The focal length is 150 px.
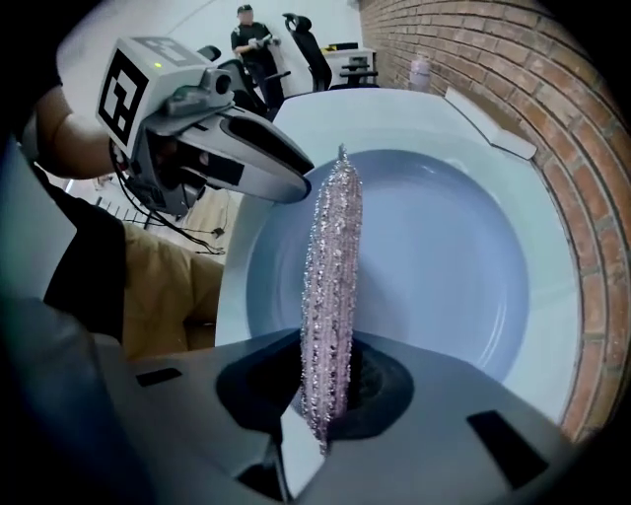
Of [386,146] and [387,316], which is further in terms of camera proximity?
[386,146]

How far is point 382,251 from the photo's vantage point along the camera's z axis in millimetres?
134

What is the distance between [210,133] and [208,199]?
1.78 meters

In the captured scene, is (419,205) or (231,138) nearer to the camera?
(231,138)

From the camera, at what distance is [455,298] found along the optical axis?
0.11 meters

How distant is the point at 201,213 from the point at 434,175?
1.85 m

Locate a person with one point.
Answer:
(248, 30)

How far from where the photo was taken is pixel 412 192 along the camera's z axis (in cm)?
14.2

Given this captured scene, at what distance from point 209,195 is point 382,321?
6.274ft

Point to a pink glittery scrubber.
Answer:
(333, 257)

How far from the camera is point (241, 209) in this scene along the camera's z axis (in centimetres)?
18.4

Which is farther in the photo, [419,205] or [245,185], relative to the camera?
[419,205]

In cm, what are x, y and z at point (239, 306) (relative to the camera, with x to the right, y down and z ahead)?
(-8.8, 5.8, 14.5)

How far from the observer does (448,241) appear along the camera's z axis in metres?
0.12

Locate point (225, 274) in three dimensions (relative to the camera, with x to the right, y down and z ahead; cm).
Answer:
(-11.3, 2.6, 16.0)

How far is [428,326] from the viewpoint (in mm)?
106

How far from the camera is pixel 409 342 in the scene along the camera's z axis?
10.5 cm

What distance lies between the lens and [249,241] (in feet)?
0.55

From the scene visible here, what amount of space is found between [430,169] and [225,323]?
278 millimetres
